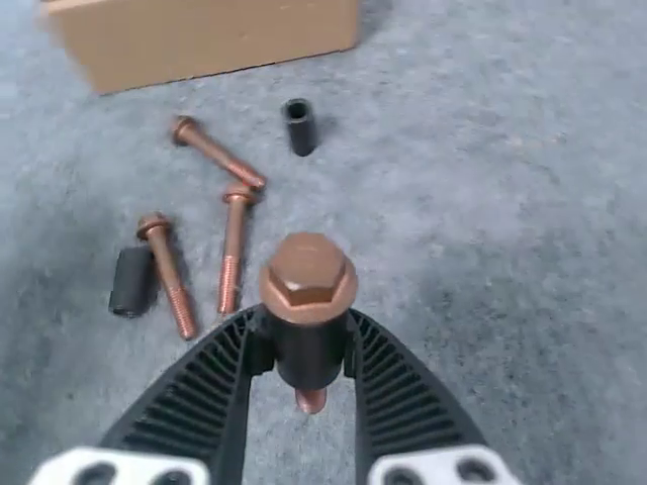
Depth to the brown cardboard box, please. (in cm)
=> 28.5 centimetres.
